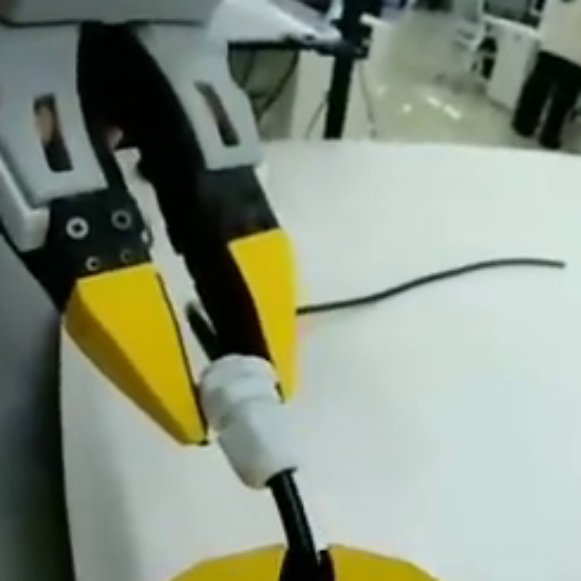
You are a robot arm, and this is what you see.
Query: Could you tell me the width of the gland at [240, 420], in centimetres? Tell me briefly.
Result: About 2.1 centimeters, judging by the image.
Query: distance camera the gland at [240, 420]
Report lengths in centimetres. Tell me briefly.
Result: I'd say 12.2 centimeters.
